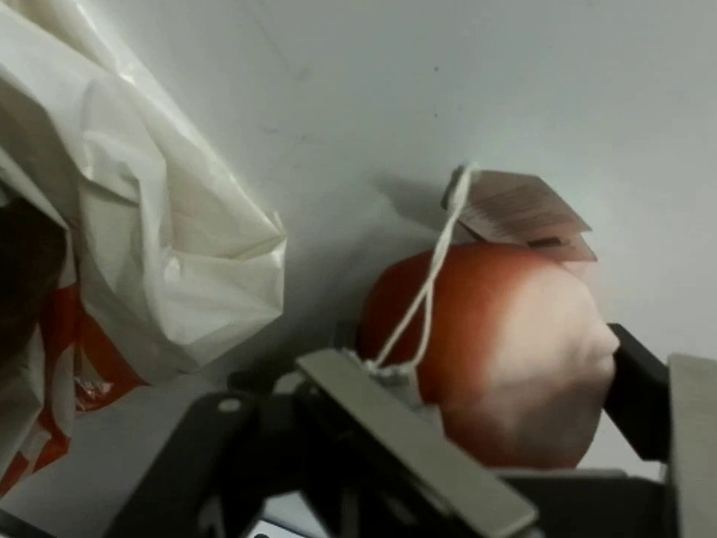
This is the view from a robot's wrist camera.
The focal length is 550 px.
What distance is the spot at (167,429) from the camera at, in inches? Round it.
14 inches
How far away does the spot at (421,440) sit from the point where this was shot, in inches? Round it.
4 inches
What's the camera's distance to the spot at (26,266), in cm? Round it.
18 centimeters
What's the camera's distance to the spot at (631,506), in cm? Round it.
8 centimeters
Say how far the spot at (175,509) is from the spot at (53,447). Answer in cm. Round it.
26 centimeters
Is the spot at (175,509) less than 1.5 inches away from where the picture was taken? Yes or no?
no
